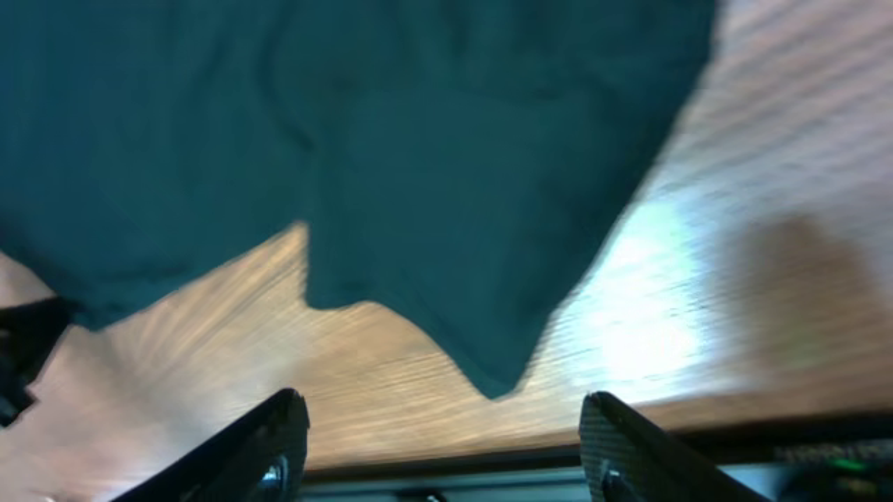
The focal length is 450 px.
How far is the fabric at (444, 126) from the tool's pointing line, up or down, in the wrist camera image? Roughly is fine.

4 centimetres up

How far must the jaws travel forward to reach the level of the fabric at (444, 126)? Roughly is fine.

14 centimetres

